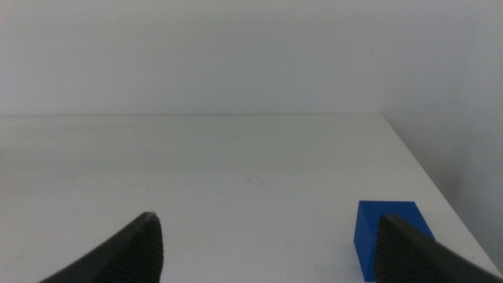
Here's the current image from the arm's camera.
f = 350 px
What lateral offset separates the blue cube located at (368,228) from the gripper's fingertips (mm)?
Right: 91 mm.
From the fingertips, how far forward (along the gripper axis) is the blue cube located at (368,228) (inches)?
6.2 in.
